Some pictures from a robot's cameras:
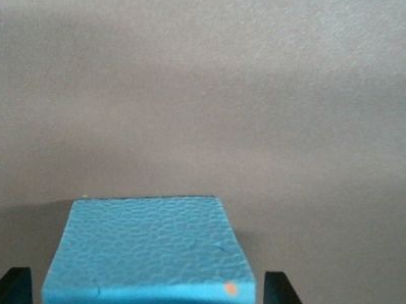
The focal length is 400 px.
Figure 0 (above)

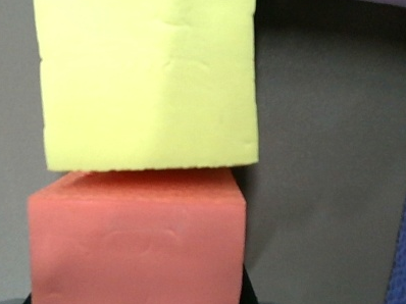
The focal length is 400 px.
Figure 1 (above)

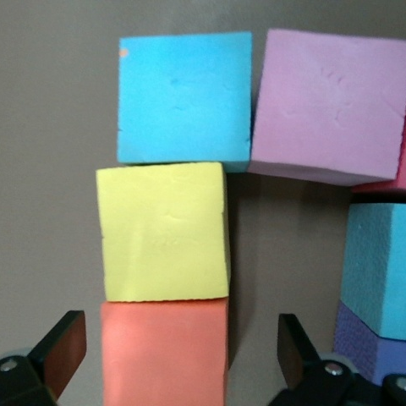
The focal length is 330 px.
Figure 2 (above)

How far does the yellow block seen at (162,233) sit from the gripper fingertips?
About 53 millimeters
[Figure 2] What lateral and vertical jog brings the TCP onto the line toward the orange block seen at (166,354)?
7 millimeters to the left, then 6 millimeters down
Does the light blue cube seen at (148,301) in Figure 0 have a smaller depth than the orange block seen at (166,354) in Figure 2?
Yep
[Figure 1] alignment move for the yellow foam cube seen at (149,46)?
4 millimeters to the right, then 92 millimeters up
